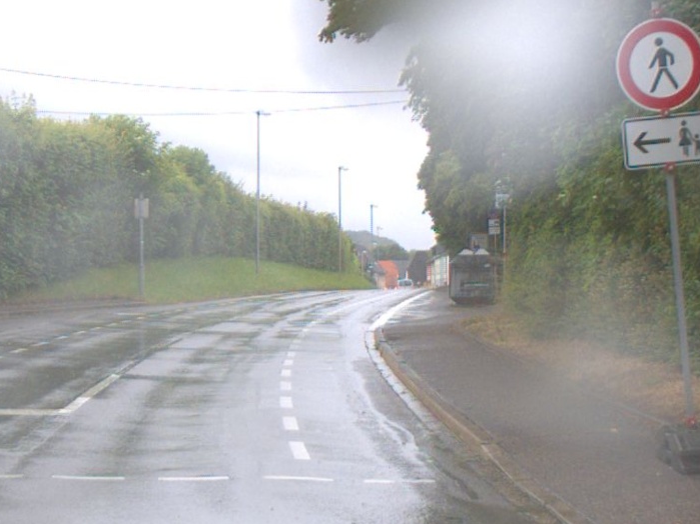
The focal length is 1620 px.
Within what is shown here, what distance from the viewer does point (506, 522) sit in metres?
11.1

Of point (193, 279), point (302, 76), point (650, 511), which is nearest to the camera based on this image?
point (650, 511)

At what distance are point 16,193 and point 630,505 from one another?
32413mm

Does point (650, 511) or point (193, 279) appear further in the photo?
point (193, 279)

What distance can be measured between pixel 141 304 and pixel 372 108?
130 ft

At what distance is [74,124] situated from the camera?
50443mm

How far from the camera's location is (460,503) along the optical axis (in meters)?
11.0

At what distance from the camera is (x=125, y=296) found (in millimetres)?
49718

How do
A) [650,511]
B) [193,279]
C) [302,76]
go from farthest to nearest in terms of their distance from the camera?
[193,279], [302,76], [650,511]

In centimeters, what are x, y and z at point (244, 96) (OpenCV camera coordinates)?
(-72, -108, 1101)

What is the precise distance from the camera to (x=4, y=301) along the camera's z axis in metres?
41.3

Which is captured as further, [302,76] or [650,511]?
[302,76]

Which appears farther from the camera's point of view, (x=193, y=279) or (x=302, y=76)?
(x=193, y=279)

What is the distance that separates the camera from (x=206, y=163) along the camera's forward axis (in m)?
68.0

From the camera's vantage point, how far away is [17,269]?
138 ft

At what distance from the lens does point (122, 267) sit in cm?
5435

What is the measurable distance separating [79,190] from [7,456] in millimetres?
35429

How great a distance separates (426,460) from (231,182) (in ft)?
219

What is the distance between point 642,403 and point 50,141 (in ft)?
102

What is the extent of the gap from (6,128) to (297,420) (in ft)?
86.9

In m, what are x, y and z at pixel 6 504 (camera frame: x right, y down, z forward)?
(-2.10, 1.42, 9.77)

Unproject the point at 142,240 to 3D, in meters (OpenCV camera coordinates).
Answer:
(-6.55, -0.65, 50.75)

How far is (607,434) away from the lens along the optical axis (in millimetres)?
12852
